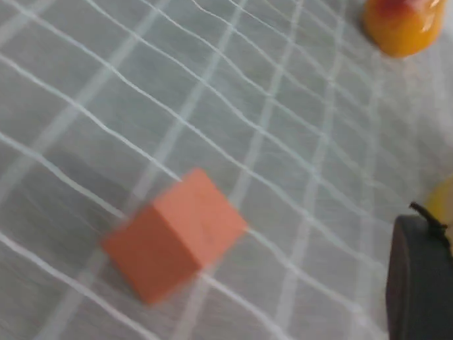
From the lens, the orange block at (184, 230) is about 0.22 m away.
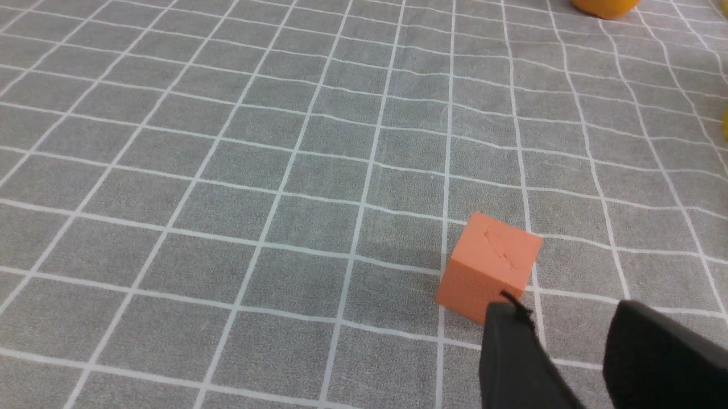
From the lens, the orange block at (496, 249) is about 0.23 m away.
